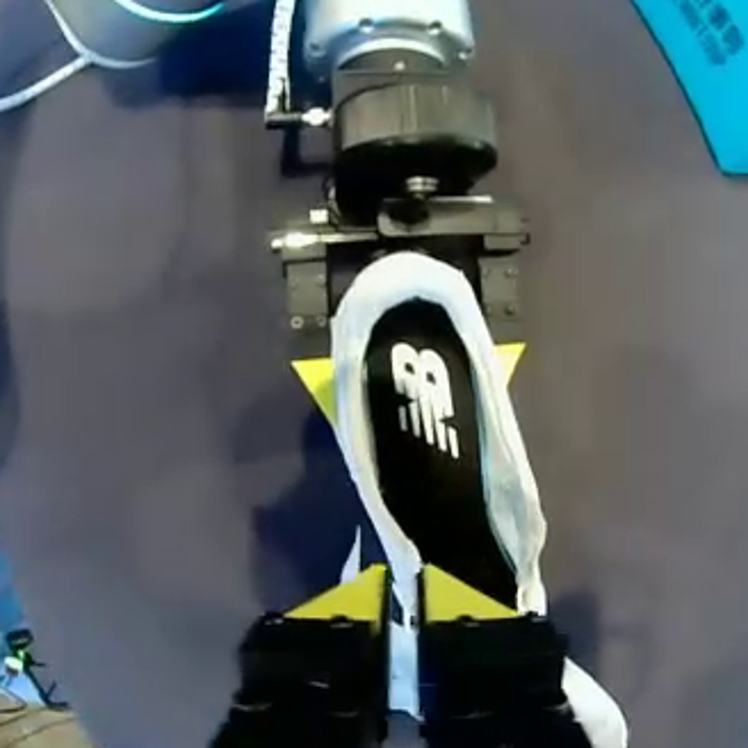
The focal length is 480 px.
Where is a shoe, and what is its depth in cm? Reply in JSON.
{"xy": [427, 429], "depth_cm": 24.6}
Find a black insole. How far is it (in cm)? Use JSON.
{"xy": [416, 366], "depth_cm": 24.4}
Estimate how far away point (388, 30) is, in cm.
18.9
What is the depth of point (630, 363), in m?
0.299
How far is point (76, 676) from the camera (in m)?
0.264
